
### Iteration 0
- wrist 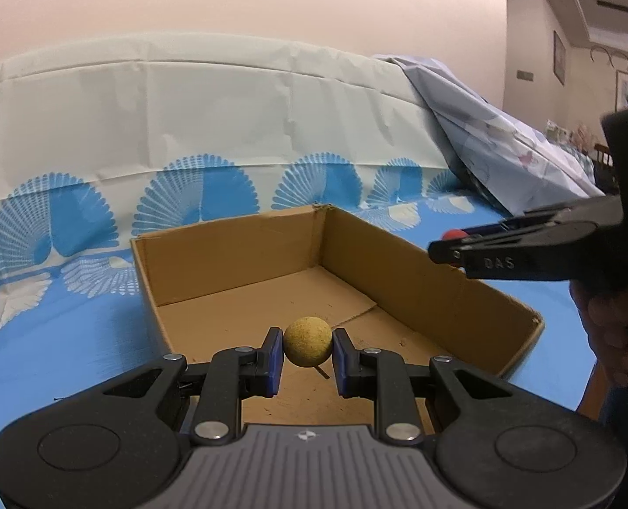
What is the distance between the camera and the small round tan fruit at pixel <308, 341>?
Approximately 13.9 cm.
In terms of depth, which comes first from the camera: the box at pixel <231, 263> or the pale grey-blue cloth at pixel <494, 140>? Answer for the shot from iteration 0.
Going with the box.

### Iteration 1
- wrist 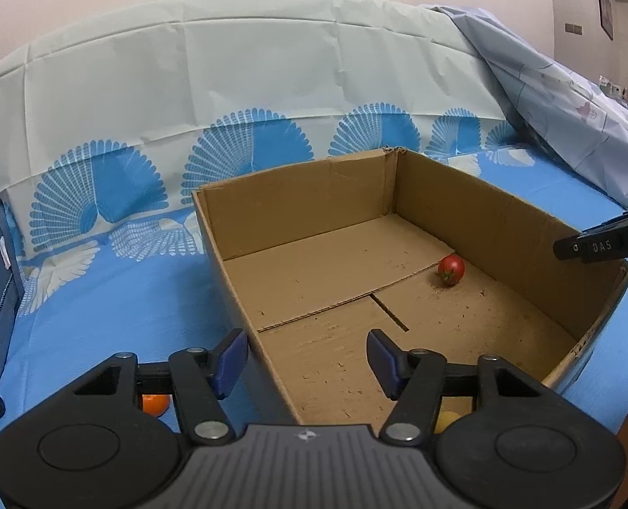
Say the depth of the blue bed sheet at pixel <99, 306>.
35.6 cm from the camera.
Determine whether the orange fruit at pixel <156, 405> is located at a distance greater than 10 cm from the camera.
Yes.
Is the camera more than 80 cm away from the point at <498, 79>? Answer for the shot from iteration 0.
Yes.
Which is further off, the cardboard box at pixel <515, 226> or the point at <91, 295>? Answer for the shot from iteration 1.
The point at <91, 295> is the more distant one.

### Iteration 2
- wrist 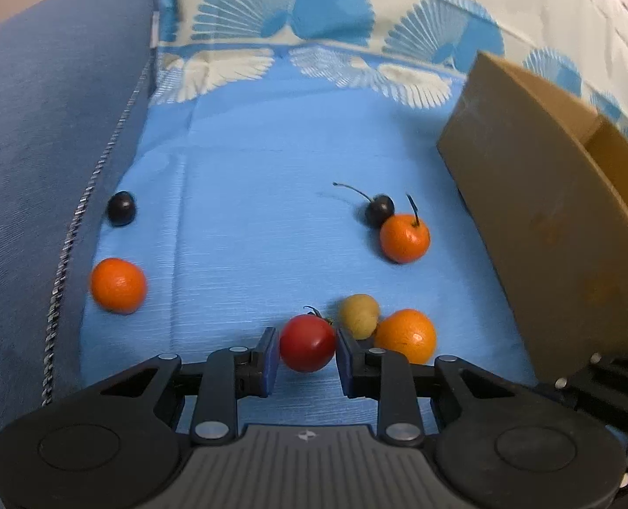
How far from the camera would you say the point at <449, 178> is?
It's 32.4 cm away.
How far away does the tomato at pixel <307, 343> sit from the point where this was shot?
Maybe 14.0 cm.
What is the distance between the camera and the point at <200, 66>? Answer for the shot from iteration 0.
I'd estimate 53.5 cm.
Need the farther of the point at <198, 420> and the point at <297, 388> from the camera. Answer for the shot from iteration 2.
The point at <297, 388> is more distant.
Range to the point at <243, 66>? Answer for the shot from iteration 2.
Its depth is about 40.3 cm.
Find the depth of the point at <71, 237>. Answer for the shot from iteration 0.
45.6 cm, roughly.
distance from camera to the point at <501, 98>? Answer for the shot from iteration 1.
85.4 cm.
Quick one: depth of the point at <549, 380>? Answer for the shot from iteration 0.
Looks like 32.0 cm.
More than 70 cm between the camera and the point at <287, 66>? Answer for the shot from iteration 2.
No.
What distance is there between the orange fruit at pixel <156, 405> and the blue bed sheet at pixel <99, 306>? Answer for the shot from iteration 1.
My estimate is 20.0 cm.
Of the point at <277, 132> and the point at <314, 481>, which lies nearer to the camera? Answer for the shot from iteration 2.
That would be the point at <314, 481>.
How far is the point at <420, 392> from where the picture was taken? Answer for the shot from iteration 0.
9.4 cm from the camera.
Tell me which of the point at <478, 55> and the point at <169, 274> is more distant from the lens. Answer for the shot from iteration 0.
The point at <478, 55>, I'd say.
